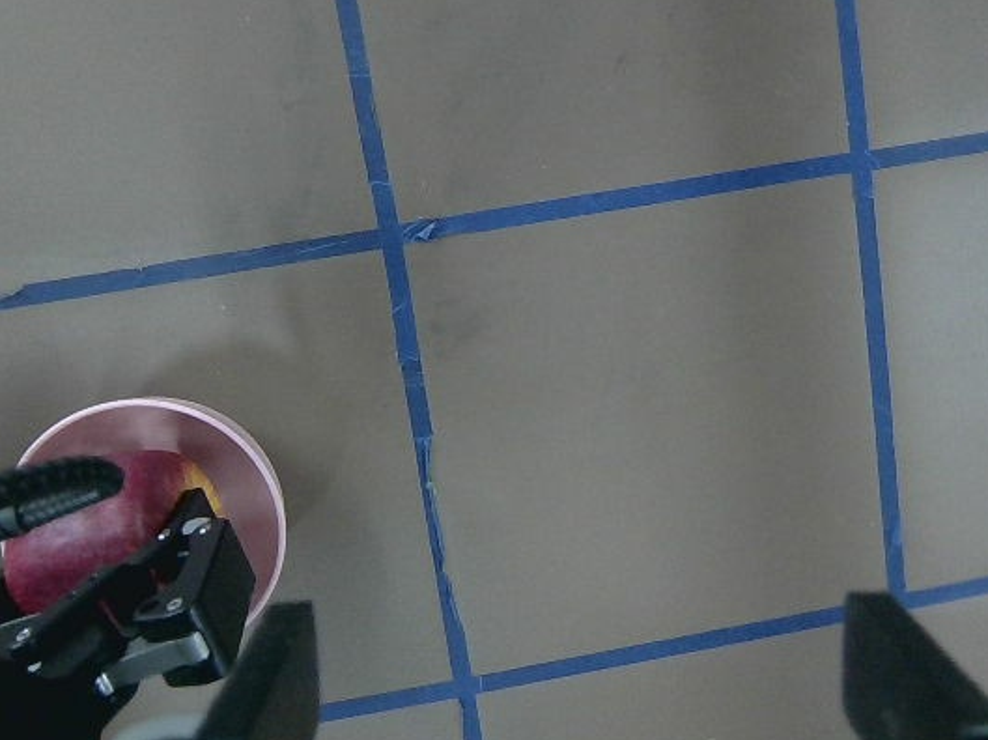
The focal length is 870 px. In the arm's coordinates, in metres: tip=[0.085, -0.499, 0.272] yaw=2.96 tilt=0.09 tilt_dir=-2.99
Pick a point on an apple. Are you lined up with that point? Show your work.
Apple: at (55, 555)
Spot straight below the gripper: (491, 383)
Offset right in the picture ≈ -0.173 m
Offset up in the picture ≈ -0.045 m
Picture right, in the arm's axes = (cos(yaw), sin(yaw)) = (cos(2.96), sin(2.96)) = (-0.984, 0.181)
Picture up, in the arm's axes = (-sin(yaw), cos(yaw)) = (-0.181, -0.984)
Move = offset right × picture right + offset up × picture up = -0.173 × (-0.984, 0.181) + (-0.045) × (-0.181, -0.984) = (0.178, 0.013) m
Target = tip + move = (0.085, -0.499) + (0.178, 0.013) = (0.263, -0.486) m
Distance to move = √(0.178² + 0.013²) = 0.178 m
Lined up (within 0.02 m)? 0.178 ≥ 0.02, so no
